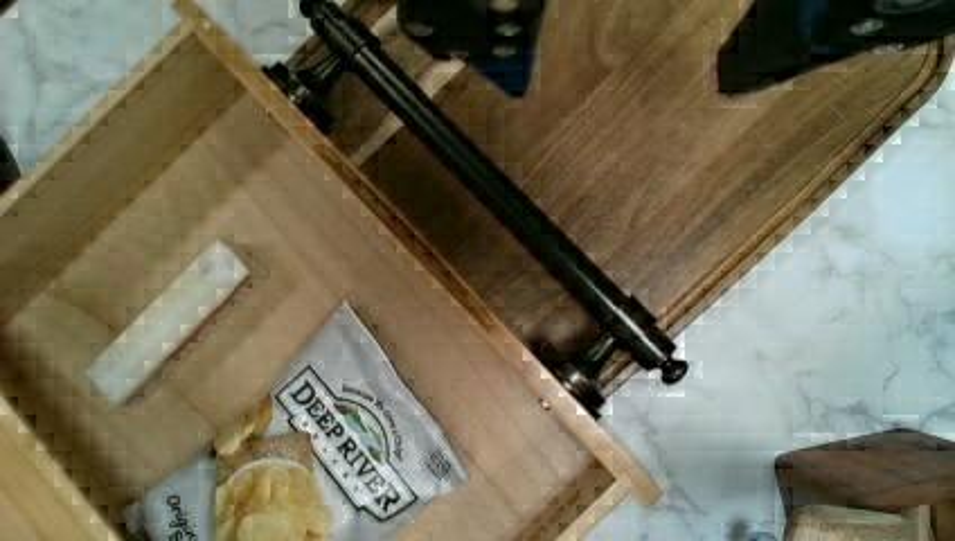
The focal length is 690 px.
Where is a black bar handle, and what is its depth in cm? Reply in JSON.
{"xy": [496, 197], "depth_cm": 38.4}
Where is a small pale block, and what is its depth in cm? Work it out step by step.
Location: (170, 323)
Opposite edges: (100, 391), (236, 256)
Apparent size = sqrt((236 - 100)^2 + (391 - 256)^2) = 192 px
Real size ≈ 11.5 cm
Distance from the camera = focal length * real size / apparent size = 690 * 11.5 / 192 = 41.3 cm
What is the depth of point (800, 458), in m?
0.414
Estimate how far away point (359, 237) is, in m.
0.448
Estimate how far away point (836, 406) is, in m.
0.433
